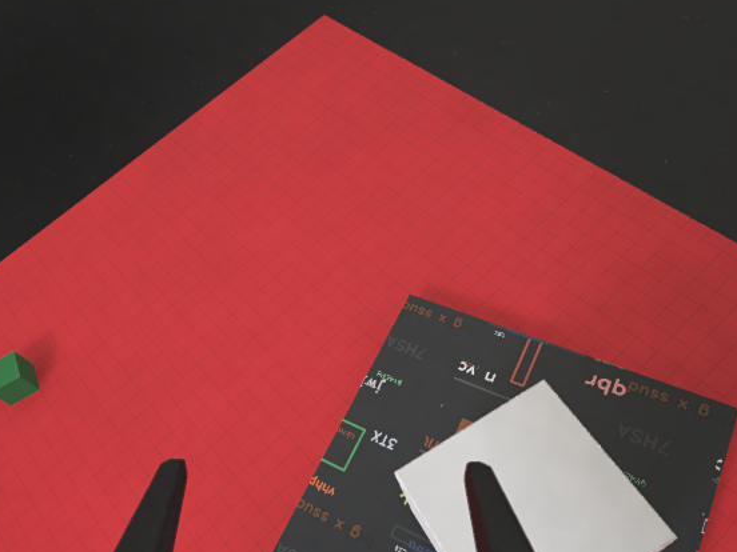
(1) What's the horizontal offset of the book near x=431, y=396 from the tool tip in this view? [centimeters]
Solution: Right by 4.7cm.
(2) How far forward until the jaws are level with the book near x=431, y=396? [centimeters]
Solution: 11.3cm.
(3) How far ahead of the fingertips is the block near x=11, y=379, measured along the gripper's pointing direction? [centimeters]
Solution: 15.0cm.
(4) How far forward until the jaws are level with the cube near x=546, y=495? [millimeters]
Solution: 33mm.
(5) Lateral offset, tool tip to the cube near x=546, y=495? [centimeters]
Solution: Right by 6.9cm.
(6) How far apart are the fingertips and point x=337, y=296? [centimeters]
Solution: 19.8cm.
